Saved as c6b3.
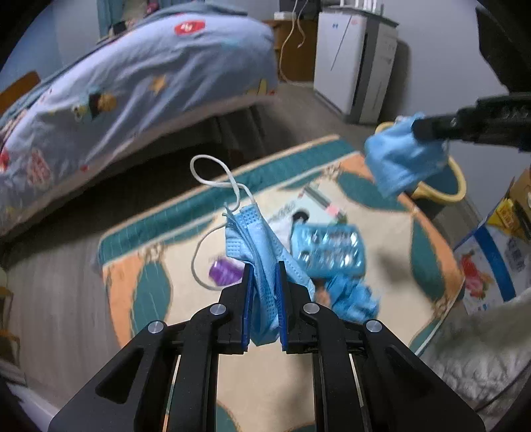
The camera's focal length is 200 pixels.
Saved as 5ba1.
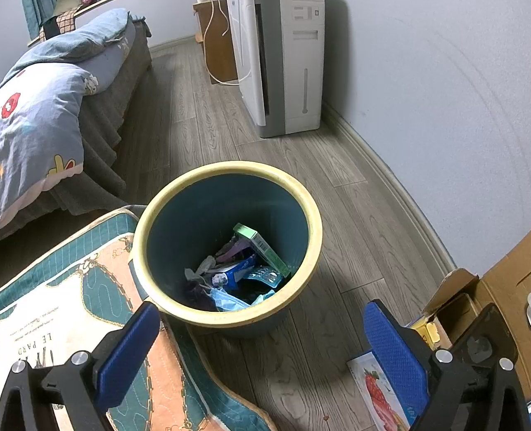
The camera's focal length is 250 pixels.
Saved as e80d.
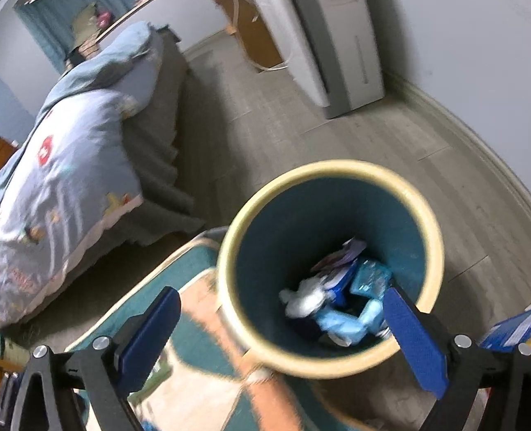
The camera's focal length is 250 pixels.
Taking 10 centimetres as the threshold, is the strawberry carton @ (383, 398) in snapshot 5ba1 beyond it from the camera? yes
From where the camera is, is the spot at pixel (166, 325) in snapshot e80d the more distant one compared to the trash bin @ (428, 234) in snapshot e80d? no
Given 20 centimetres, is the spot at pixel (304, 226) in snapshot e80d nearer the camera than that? no
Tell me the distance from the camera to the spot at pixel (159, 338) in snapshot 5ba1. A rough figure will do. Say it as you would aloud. twenty-six centimetres
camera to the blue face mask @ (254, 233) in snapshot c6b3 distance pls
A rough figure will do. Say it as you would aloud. twelve centimetres
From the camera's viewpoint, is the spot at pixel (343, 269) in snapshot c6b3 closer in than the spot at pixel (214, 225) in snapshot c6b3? yes
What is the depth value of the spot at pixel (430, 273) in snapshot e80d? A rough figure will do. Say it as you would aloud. twenty centimetres
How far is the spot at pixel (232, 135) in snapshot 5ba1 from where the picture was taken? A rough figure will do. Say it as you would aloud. ninety-two centimetres
